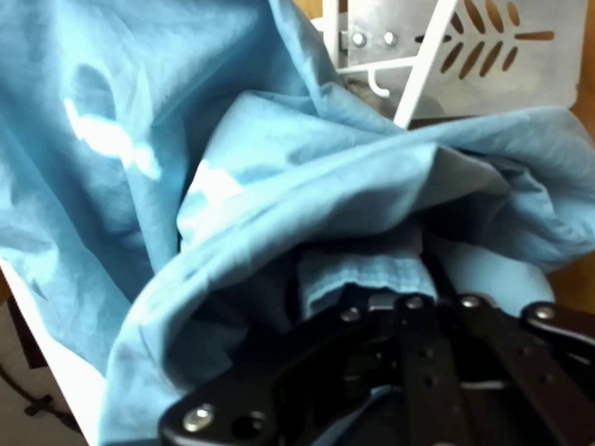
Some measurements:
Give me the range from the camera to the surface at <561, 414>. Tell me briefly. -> In this image, the depth of the surface at <561, 414> is roughly 73 millimeters.
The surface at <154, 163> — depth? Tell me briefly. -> From the lens, the surface at <154, 163> is about 191 millimeters away.
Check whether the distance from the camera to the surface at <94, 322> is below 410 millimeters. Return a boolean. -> true
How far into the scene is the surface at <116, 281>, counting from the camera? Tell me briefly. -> The z-distance from the camera to the surface at <116, 281> is 205 millimeters.
